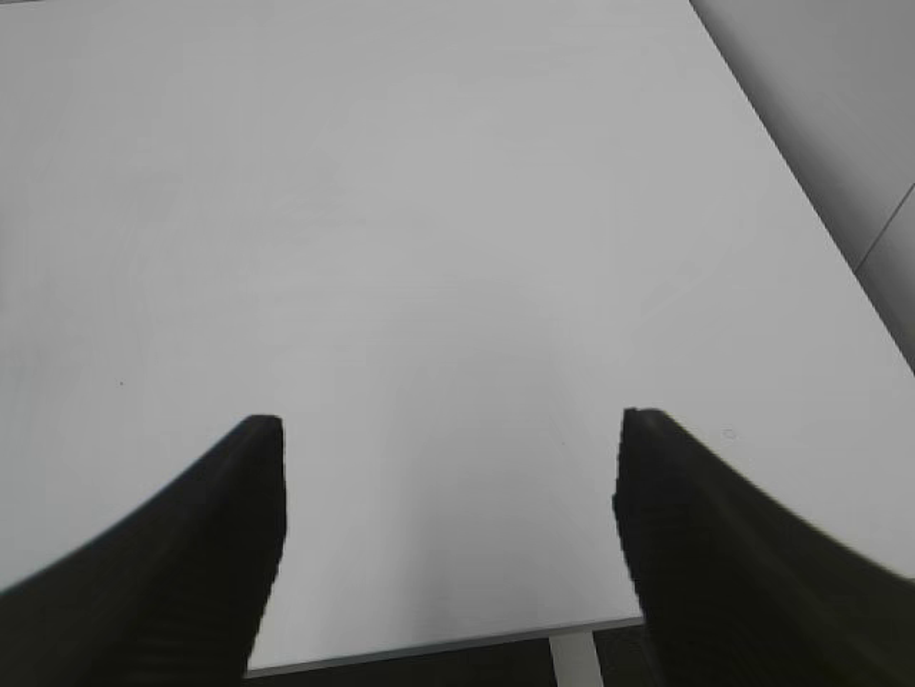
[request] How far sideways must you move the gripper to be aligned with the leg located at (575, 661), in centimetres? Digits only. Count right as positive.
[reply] 6
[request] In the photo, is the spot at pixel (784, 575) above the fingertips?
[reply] no
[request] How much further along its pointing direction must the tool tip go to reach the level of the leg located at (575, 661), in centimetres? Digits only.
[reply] 14
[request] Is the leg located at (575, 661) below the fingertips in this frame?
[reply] yes
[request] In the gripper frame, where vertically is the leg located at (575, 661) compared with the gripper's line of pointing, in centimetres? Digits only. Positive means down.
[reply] 22
